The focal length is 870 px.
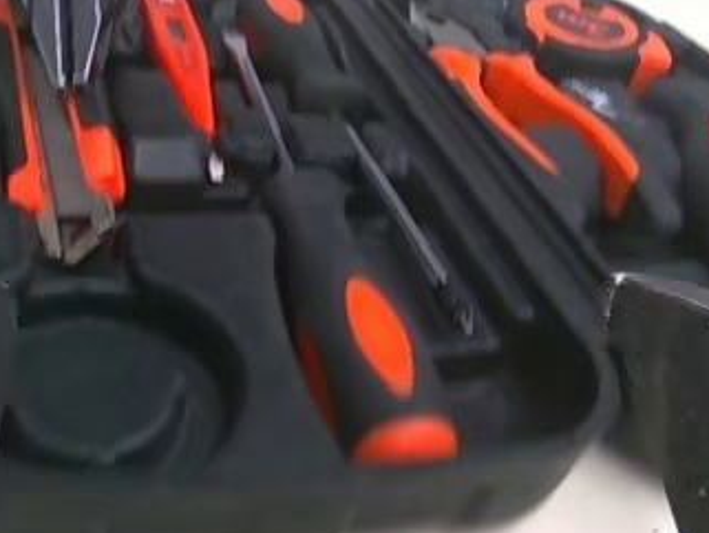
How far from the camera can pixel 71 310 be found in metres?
0.185

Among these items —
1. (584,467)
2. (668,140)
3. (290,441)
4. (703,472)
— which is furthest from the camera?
(668,140)

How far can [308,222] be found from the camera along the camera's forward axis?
0.705ft

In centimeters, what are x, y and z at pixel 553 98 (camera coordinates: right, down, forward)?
(6.6, -5.7, 29.7)

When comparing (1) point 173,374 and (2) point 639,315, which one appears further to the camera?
(1) point 173,374

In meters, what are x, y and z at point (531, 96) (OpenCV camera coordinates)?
(0.060, -0.059, 0.303)

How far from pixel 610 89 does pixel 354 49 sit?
0.096 m

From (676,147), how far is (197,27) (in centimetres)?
16.5

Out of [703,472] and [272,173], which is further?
[272,173]

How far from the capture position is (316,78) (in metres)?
0.273

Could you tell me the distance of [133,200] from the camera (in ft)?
0.696

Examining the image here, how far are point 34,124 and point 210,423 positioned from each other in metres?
0.098

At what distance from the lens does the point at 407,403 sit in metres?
0.177

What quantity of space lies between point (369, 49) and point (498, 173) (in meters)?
0.071

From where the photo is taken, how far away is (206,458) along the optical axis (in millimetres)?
161

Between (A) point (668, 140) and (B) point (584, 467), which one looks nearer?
(B) point (584, 467)

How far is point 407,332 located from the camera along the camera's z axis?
19.4cm

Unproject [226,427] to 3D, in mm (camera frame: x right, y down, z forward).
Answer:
(-25, 31, 168)

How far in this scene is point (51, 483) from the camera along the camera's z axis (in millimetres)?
142

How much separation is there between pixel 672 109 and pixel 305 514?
21.8 cm

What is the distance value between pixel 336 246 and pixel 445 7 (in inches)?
7.51

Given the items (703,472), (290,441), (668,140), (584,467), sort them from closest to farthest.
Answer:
(703,472) → (290,441) → (584,467) → (668,140)

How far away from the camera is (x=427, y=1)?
1.198ft
